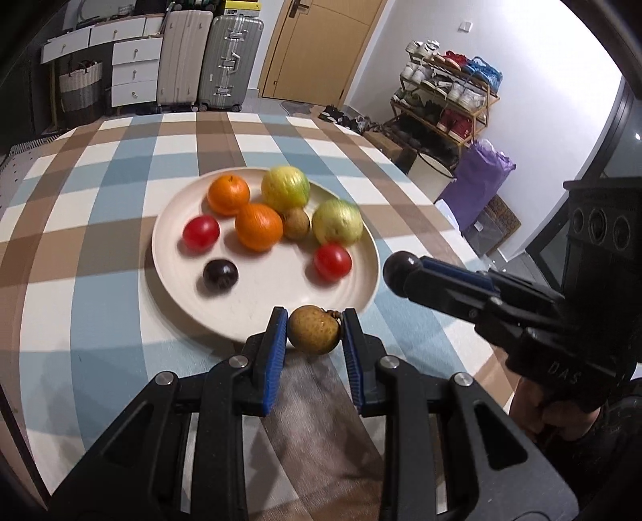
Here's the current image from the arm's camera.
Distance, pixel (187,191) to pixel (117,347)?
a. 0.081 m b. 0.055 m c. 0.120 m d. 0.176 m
d. 0.176 m
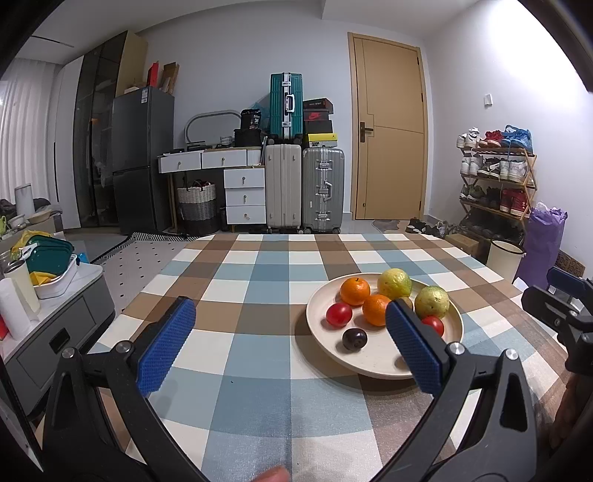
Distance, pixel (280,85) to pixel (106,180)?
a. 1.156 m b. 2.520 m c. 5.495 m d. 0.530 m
b. 2.520 m
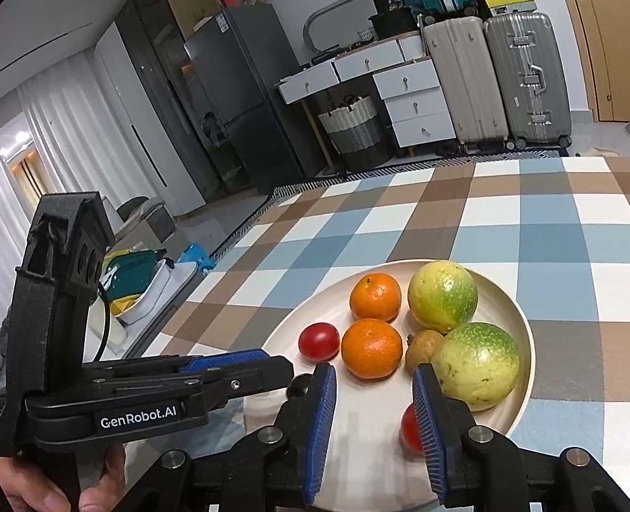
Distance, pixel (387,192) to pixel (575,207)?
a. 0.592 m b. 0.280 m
b. 0.280 m
